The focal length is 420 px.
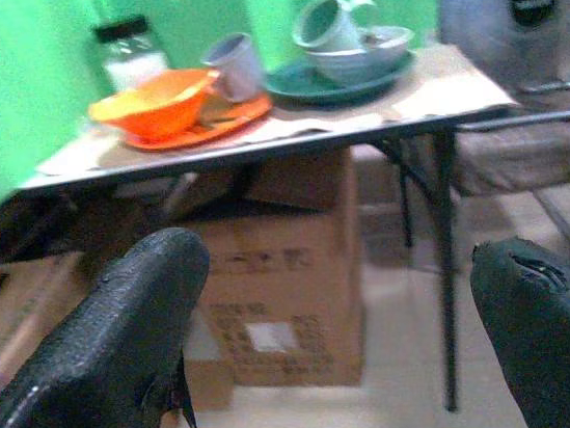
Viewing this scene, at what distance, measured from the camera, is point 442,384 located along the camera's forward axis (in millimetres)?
888

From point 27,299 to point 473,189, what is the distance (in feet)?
3.014

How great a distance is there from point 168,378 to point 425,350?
39.11 inches

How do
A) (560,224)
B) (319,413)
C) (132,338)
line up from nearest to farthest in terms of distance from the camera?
1. (132,338)
2. (319,413)
3. (560,224)

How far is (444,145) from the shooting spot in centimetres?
53.9

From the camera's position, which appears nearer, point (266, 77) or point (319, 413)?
point (266, 77)

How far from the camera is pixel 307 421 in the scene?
0.892m

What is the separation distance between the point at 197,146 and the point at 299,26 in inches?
9.15

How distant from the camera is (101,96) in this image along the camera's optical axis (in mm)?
778

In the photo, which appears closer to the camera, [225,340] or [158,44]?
[158,44]

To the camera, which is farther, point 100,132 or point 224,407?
point 224,407

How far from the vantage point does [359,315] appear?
98.1 cm

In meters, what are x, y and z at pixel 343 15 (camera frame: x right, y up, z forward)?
(0.077, 0.264, 0.558)

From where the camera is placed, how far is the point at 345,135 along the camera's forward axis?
500mm

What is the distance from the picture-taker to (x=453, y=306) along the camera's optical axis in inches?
28.56

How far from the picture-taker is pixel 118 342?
6.3 centimetres

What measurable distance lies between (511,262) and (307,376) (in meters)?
0.932

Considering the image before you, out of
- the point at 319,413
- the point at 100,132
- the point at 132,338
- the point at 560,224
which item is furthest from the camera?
the point at 560,224

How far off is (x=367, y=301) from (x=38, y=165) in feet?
2.698

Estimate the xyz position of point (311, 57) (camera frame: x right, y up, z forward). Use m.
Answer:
(0.037, 0.215, 0.582)

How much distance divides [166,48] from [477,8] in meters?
0.669

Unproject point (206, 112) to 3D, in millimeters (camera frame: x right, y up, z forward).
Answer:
(-120, 154, 650)

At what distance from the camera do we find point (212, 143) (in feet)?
1.831
